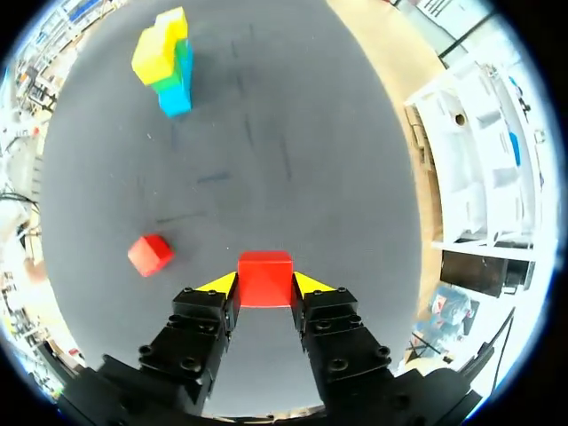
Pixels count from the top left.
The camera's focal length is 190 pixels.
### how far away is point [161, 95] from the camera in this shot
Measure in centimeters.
About 14.6 centimeters

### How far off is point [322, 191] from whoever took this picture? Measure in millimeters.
About 192 millimeters

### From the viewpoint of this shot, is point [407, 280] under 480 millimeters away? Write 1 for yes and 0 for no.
1

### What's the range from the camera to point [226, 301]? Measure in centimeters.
About 7.5 centimeters

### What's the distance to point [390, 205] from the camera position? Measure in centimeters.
About 19.9 centimeters

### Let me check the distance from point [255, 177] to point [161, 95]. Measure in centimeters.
About 13.9 centimeters

